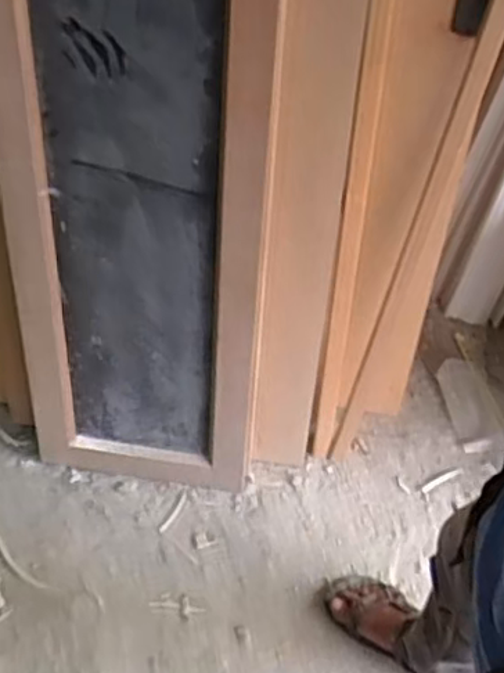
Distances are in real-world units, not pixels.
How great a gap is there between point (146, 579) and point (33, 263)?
0.617m

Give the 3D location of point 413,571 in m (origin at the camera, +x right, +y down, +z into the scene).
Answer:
(0.303, 0.438, 1.502)

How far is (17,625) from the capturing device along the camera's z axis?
145.3 cm

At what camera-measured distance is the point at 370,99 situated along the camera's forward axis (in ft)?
3.956

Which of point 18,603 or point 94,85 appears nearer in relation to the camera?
point 94,85

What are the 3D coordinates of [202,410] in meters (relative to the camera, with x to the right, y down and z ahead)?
(-0.091, 0.138, 1.502)

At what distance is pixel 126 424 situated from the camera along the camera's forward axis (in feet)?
5.032

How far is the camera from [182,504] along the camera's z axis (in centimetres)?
157.7

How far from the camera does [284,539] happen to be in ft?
5.090

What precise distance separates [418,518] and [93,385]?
2.237 ft

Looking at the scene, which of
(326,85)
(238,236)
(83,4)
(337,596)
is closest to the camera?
(83,4)

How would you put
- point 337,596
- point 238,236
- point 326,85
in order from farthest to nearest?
point 337,596 > point 238,236 > point 326,85

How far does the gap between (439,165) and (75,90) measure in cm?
64.2

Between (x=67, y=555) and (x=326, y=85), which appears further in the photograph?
(x=67, y=555)

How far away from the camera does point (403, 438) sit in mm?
1679

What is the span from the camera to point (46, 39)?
105.6 cm

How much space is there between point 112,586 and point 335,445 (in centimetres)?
51.3

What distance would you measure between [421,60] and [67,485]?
103.8 cm

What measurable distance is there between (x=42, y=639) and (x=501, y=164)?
1196mm

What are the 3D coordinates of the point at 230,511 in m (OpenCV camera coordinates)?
(-0.041, 0.342, 1.579)

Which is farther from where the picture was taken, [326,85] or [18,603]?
[18,603]

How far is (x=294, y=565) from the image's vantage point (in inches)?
59.78

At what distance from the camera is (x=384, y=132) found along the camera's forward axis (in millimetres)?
1267
